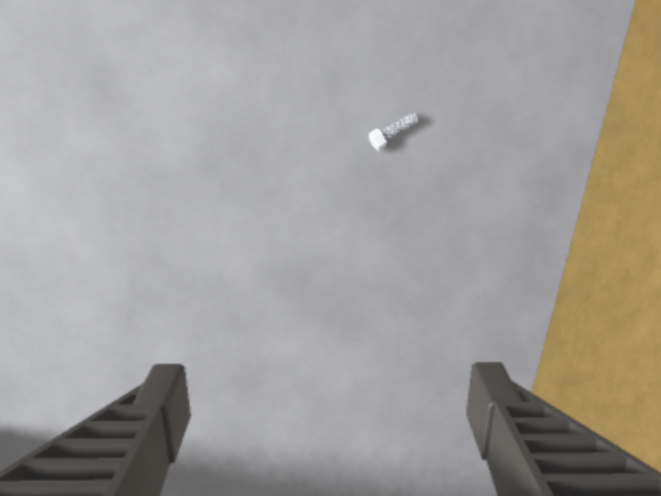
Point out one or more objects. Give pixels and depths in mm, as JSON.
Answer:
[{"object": "bolt", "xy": [392, 131], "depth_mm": 435}]

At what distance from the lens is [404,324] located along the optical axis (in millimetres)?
476

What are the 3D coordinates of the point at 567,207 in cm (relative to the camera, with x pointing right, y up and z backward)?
(20.1, 3.3, -48.7)

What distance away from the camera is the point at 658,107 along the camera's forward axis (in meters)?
1.333

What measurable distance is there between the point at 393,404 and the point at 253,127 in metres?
0.254

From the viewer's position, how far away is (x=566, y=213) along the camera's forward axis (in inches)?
19.19

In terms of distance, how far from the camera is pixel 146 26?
0.399 meters

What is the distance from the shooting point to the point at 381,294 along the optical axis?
0.467 meters

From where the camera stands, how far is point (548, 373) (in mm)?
1406

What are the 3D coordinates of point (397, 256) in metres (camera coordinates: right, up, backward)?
(0.054, -0.008, -0.463)

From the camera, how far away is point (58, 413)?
1.413ft

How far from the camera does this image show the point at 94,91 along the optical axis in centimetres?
39.9
